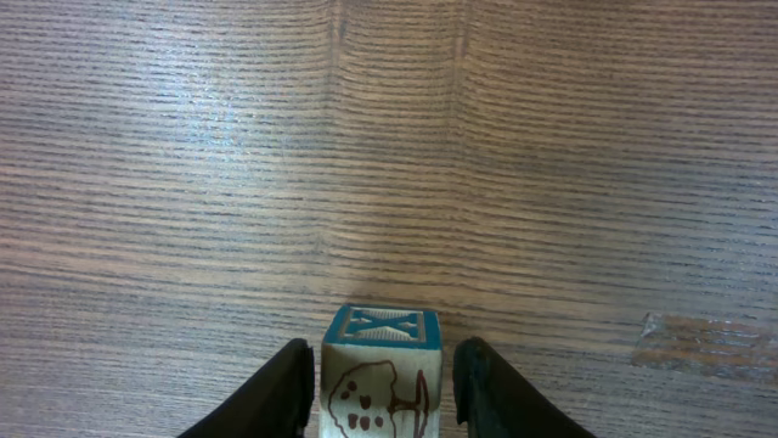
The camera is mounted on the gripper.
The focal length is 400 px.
<question>The pale wooden cube located at (379, 327) — how far ahead of the fingertips along the approach axis? Report lengths in meters. Answer in a sentence.</question>
<answer>Along the tool axis, the pale wooden cube located at (379, 327) sits beyond the tool tip by 0.010 m.</answer>
<question>Move the end effector until it points at the pale wooden cube located at (379, 327) — how far in each direction, sideways and vertical? Report lengths in meters. Answer in a sentence.</question>
<answer>The sideways and vertical offset from the gripper's axis to the pale wooden cube located at (379, 327) is 0.002 m left and 0.001 m up.</answer>
